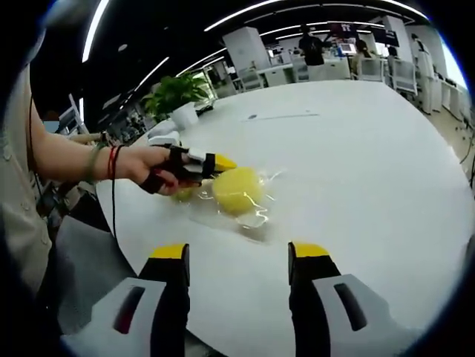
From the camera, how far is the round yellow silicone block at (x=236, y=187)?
238 millimeters.
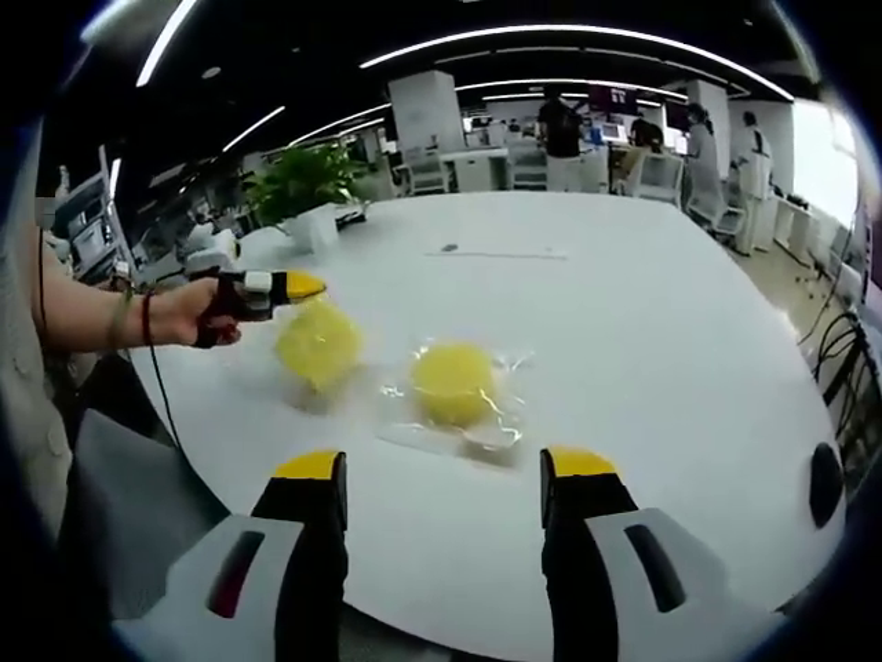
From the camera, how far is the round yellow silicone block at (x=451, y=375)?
269 millimeters.
